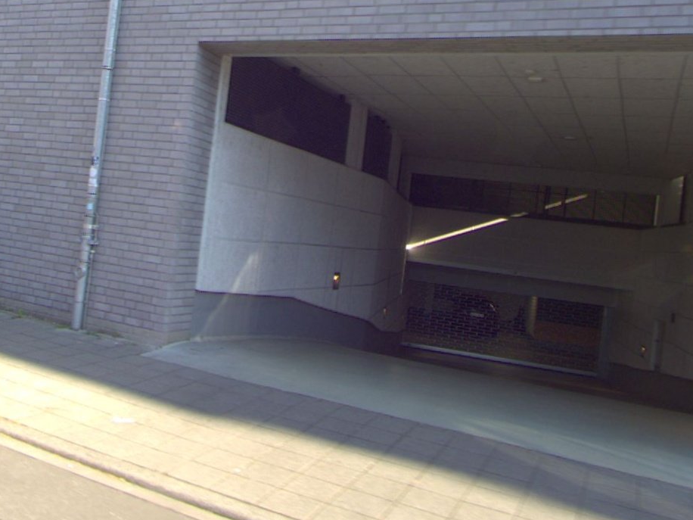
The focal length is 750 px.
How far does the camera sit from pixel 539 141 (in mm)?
14443

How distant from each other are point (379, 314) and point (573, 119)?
5.39 metres

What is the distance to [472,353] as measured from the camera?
78.8 feet

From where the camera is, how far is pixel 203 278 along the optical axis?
7914 millimetres

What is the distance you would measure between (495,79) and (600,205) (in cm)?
1243

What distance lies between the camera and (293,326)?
10.5m

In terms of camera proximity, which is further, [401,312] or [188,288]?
[401,312]

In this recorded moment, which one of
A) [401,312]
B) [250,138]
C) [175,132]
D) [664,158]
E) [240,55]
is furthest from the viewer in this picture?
[401,312]

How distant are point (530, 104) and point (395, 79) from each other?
7.06 ft

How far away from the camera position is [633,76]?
28.9 ft

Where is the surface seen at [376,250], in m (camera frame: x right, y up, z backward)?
(0.49, 0.17, -13.55)

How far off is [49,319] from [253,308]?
2518 mm

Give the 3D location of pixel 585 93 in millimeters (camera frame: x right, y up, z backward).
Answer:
(2961, 2035, -9969)

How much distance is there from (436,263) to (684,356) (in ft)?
23.3

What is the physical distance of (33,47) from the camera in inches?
315

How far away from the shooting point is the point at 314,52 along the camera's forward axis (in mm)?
7324

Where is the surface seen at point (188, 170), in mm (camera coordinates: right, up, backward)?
(-1589, 864, -7371)

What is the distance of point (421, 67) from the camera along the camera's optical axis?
30.4 ft

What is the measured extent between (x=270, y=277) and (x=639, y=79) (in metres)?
4.76

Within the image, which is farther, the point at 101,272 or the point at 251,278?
the point at 251,278

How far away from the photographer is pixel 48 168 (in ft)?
25.8

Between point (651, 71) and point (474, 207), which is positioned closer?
point (651, 71)

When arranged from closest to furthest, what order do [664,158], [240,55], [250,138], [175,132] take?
[175,132] < [240,55] < [250,138] < [664,158]
